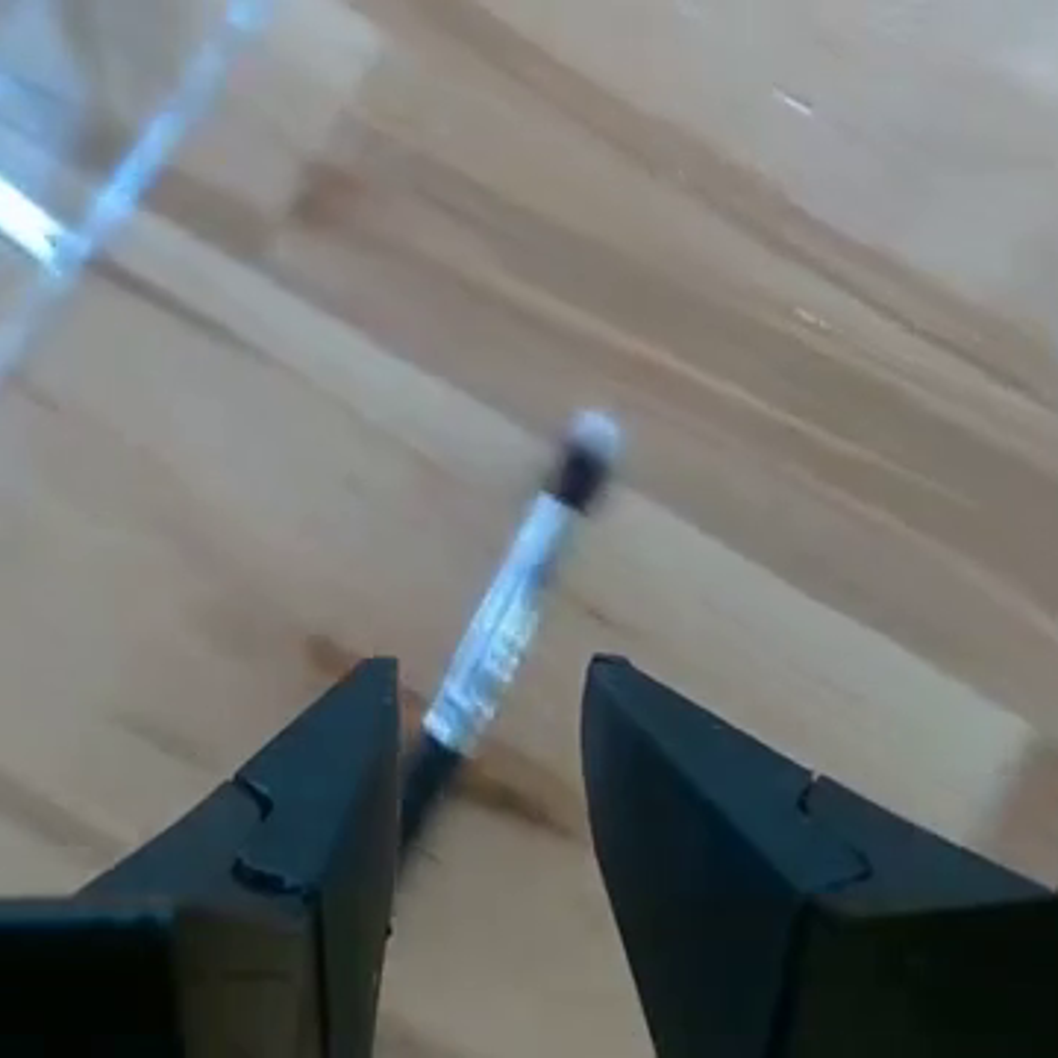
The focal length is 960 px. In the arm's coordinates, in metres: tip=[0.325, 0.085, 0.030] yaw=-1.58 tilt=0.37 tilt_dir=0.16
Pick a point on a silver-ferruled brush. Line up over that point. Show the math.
Silver-ferruled brush: pixel (506, 615)
Spot straight below the gripper: (499, 650)
Offset right in the picture ≈ 0.001 m
Offset up in the picture ≈ 0.005 m
Picture right, in the arm's axes = (cos(yaw), sin(yaw)) = (cos(-1.58), sin(-1.58)) = (-0.009, -1.000)
Picture up, in the arm's axes = (-sin(yaw), cos(yaw)) = (1.000, -0.009)
Move = offset right × picture right + offset up × picture up = 0.001 × (-0.009, -1.000) + 0.005 × (1.000, -0.009) = (0.005, -0.001) m
Target = tip + move = (0.325, 0.085) + (0.005, -0.001) = (0.330, 0.084) m
Length of the move = √(0.005² + (-0.001)²) = 0.005 m
Lined up to begin with (within 0.02 m)? 0.005 < 0.02, so yes
